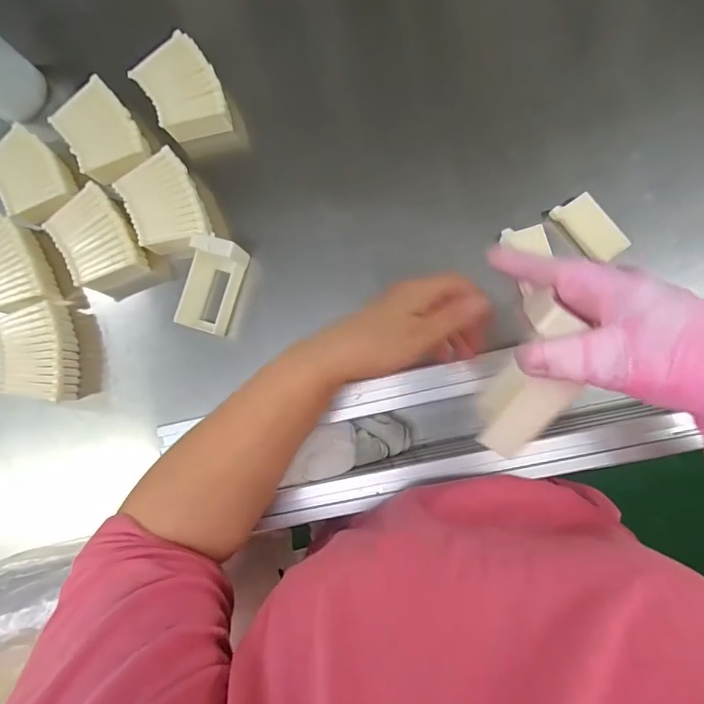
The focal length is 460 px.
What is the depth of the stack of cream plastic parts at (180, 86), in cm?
53.9
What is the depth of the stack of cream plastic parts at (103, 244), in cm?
55.3
